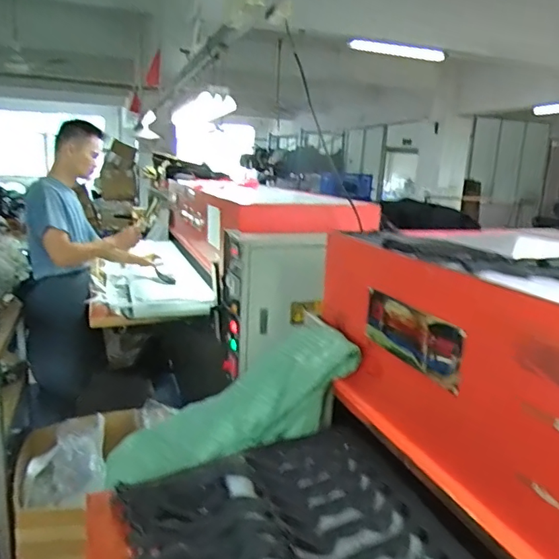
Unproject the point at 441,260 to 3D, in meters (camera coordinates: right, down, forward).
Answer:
(0.275, -0.033, 0.851)

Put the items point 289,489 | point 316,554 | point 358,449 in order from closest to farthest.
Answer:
point 316,554 < point 289,489 < point 358,449

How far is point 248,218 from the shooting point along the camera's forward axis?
175.2 cm

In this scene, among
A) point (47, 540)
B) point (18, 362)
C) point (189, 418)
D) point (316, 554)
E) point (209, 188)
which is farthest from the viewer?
point (209, 188)

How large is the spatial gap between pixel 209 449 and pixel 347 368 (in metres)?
0.326

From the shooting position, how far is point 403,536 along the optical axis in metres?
0.766

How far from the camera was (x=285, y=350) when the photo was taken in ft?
3.312

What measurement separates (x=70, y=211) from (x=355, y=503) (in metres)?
1.540

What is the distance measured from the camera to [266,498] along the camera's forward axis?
824 millimetres

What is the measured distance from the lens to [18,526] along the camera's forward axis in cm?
137.2

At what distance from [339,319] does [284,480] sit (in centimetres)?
37.2

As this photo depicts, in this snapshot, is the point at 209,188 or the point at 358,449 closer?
the point at 358,449

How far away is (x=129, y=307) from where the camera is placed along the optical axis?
1.916 metres

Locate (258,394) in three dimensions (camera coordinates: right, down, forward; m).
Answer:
(-0.043, 0.236, 1.029)

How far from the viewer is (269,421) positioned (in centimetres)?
99.7

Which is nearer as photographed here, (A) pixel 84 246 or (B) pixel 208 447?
(B) pixel 208 447

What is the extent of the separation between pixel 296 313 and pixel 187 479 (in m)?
0.770

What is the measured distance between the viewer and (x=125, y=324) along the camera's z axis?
1.815m

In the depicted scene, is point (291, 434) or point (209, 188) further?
point (209, 188)

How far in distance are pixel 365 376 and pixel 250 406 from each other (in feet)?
0.803

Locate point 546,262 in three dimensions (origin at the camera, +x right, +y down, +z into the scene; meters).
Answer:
(0.430, -0.027, 0.807)

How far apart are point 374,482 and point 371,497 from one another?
0.138 feet

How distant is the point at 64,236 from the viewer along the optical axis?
1.768 meters
